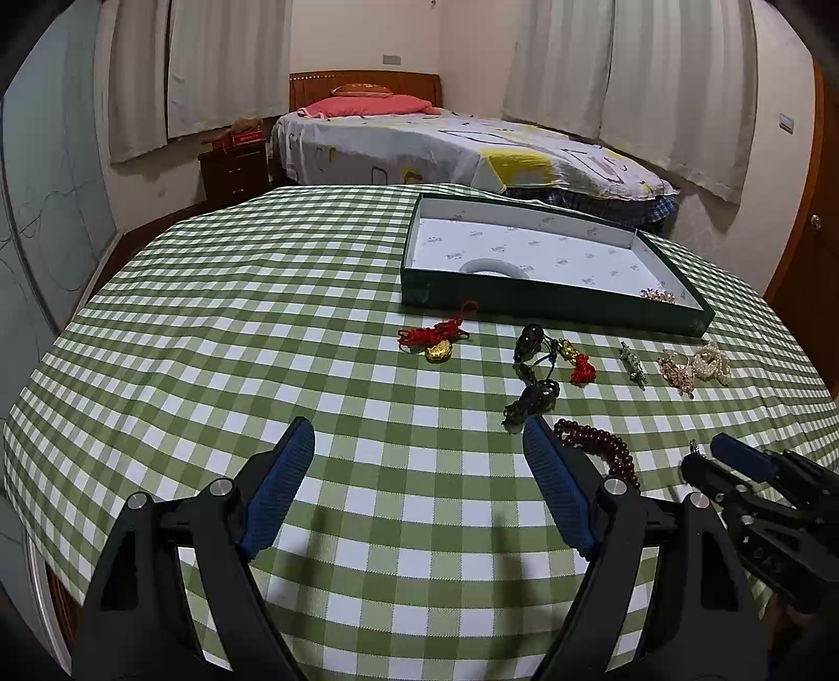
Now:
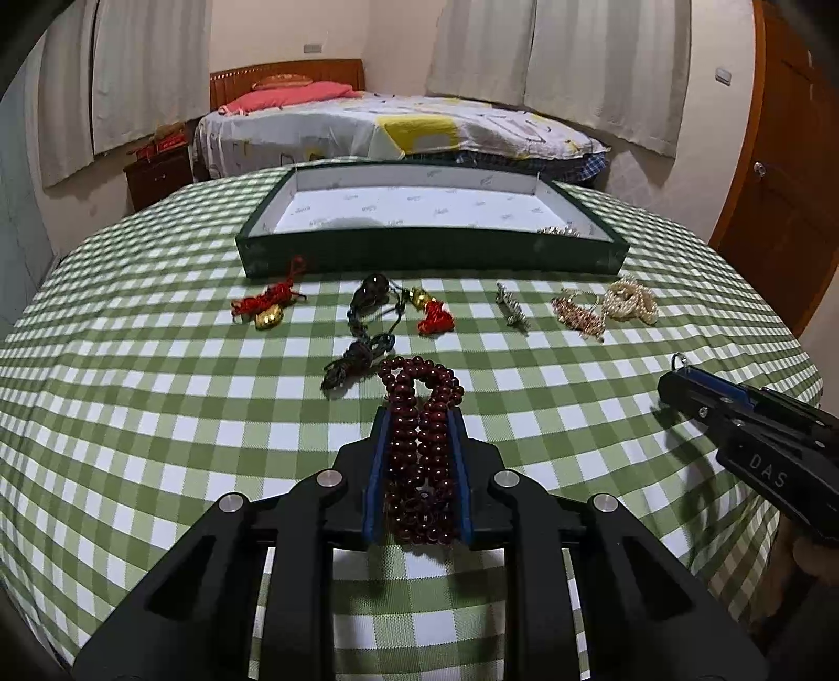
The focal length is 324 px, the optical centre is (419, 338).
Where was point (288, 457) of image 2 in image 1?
[482, 481]
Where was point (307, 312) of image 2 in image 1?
[473, 351]
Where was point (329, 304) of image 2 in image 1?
[491, 344]
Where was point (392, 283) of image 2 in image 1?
[544, 333]
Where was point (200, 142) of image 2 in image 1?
[277, 141]
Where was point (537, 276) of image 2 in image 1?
[645, 336]
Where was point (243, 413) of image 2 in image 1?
[433, 441]
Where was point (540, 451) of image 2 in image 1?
[655, 481]
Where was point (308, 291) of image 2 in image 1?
[469, 329]
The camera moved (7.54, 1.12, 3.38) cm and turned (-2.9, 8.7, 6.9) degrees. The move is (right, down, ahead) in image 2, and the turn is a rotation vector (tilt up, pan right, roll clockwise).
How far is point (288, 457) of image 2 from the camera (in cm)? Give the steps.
Same point in image 1: (482, 481)
Lens distortion: too large to triangulate
Depth ≈ 12.9 cm
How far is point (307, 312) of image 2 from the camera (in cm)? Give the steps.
Same point in image 1: (473, 351)
Lens distortion: small
With the camera's turn undone = (473, 351) rotated by (2.9, -8.7, -6.9) degrees = (424, 331)
Disparity in x = 424 - 307 = 117 px
Pixels from centre = 424 - 419 = 5 px
Depth = (focal length * move right - pixels from centre * move ahead) / disparity = (324 * 7.54 - 5 * 3.38) / 117 = (2442.96 - 16.9) / 117 = 2426.06 / 117 = 20.7 cm
